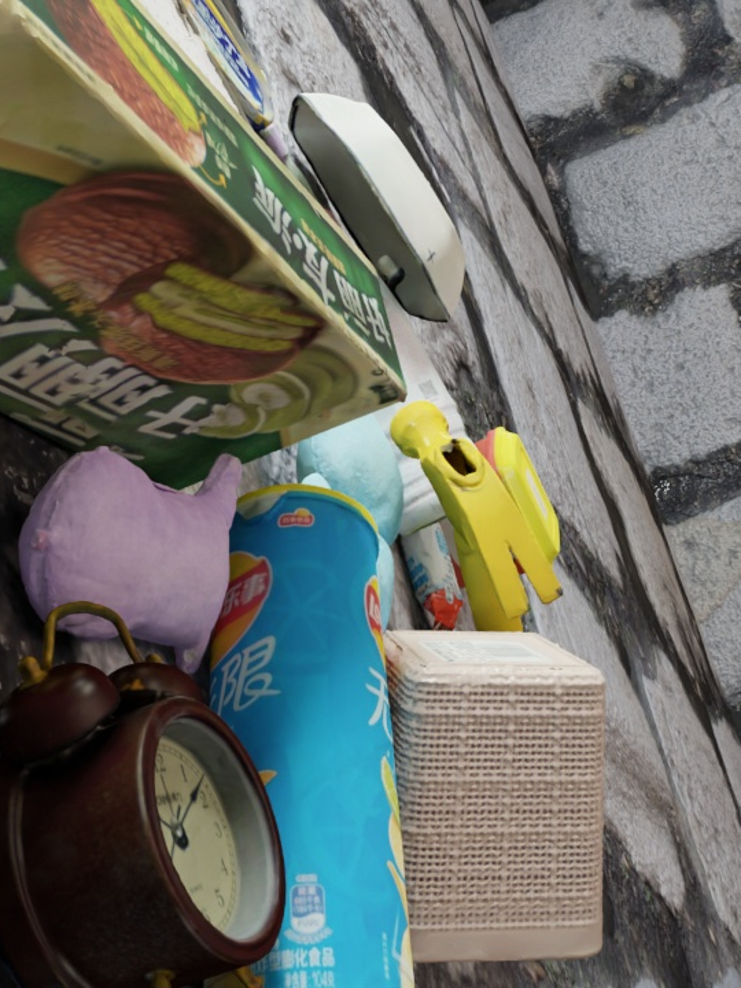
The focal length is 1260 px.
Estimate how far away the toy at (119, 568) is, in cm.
42.6
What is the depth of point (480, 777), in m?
0.463
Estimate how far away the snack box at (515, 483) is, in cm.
85.4
